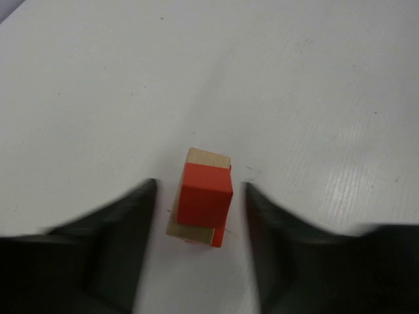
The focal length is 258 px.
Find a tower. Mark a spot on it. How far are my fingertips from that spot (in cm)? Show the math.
Where the fingertips would meet: at (199, 188), depth: about 14.9 cm
Tower: at (205, 196), depth: about 14.9 cm
Ahead = object depth - fingertip depth = 14.9 - 14.9 = 0.0 cm
Right of the fingertips: about 0.4 cm
Down from the fingertips: about 0.5 cm
Total distance = sqrt(ahead^2 + right^2 + down^2) = sqrt(0.0^2 + 0.4^2 + 0.5^2) = 0.6 cm
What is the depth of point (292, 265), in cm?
6.1
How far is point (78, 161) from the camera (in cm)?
23.9
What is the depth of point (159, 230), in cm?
22.6
